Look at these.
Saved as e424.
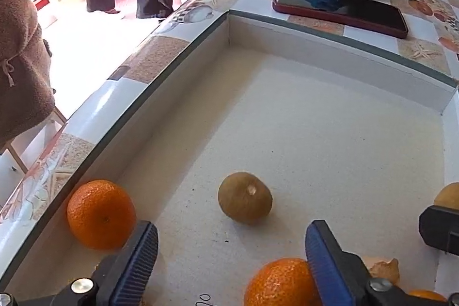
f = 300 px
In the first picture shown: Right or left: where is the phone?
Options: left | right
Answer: right
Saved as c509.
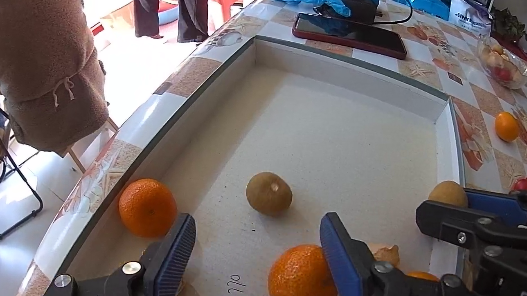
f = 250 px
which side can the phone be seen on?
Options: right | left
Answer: right
